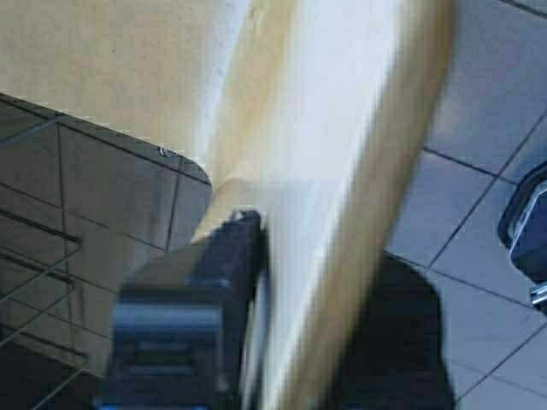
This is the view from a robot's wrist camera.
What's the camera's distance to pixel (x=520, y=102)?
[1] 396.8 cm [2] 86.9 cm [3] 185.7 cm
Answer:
[2] 86.9 cm
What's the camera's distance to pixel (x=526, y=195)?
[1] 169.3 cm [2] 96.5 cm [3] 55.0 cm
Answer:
[2] 96.5 cm
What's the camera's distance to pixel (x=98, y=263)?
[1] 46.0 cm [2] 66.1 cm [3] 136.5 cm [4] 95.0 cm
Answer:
[3] 136.5 cm
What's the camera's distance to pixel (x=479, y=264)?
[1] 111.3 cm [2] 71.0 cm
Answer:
[1] 111.3 cm
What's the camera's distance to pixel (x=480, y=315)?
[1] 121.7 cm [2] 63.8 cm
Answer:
[1] 121.7 cm
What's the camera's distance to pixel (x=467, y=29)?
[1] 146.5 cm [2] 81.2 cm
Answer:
[2] 81.2 cm
